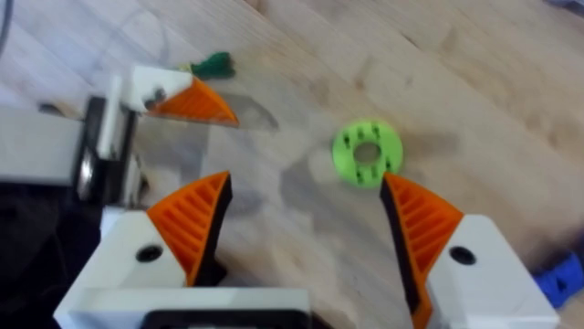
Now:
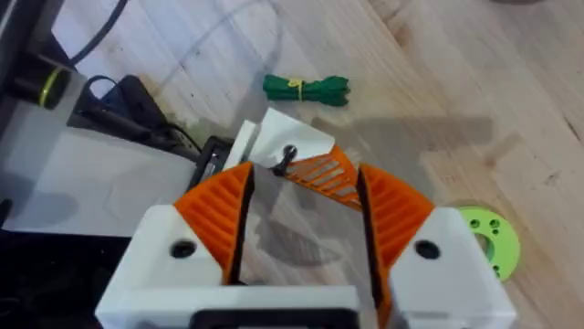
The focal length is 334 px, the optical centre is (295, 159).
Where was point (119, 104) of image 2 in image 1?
hidden
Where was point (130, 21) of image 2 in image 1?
[34, 58]
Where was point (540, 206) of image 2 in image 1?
[408, 107]
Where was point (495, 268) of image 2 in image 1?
[388, 165]
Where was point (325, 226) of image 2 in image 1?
[250, 181]
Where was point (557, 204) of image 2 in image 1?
[419, 101]
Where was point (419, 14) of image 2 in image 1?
out of view
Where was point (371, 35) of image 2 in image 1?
[237, 12]
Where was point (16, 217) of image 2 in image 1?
out of view
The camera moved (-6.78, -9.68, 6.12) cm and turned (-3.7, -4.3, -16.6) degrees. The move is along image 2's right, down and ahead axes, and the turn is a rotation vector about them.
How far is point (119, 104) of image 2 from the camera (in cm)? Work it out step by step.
In image 1: hidden, so can't triangulate
Depth by eye ~ 44.8 cm
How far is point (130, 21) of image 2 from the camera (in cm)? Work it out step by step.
In image 1: (34, 58)
Lens distortion: small
With the camera's turn undone = (34, 58) rotated by (3.7, 4.3, 16.6) degrees = (106, -26)
Shift in y = -26 - 21 = -47 px
Pixels from centre = -26 - 159 = -185 px
Depth = (focal length * move down - pixels from centre * move ahead) / shift = (334 * (-9.68) - (-185) * 6.12) / (-47) = (-3233.12 - (-1132.2)) / (-47) = -2100.92 / (-47) = 44.7 cm
